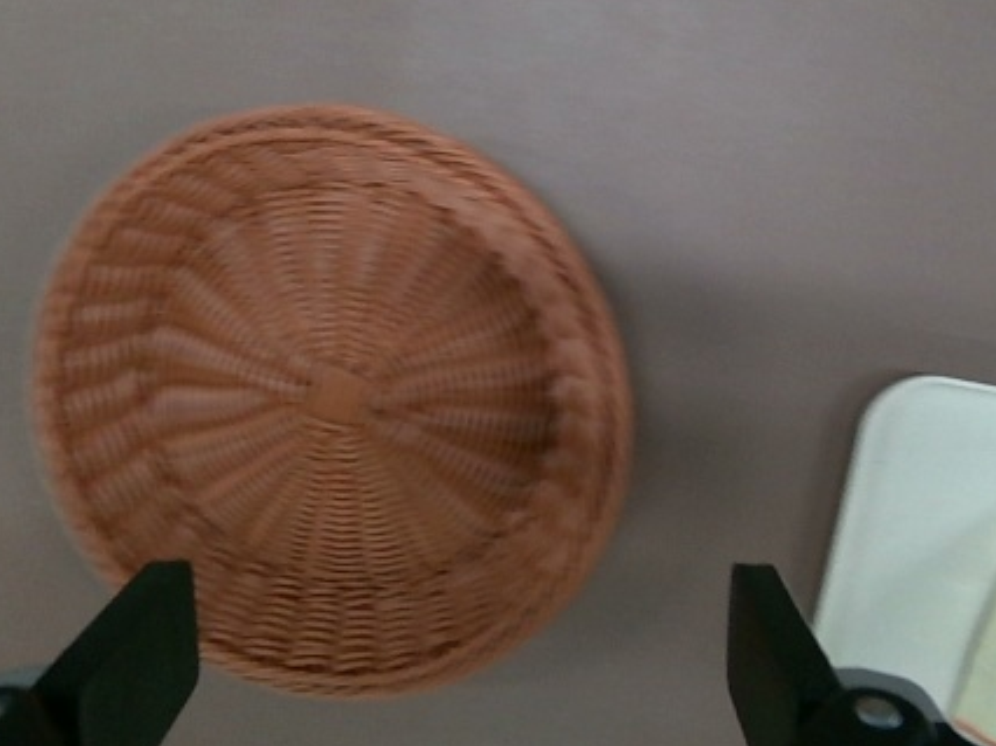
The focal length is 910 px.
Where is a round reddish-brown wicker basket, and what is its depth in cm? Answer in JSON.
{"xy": [330, 380], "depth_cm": 47.4}
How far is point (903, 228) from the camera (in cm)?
44.7
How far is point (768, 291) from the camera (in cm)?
45.7
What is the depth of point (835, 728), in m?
0.10
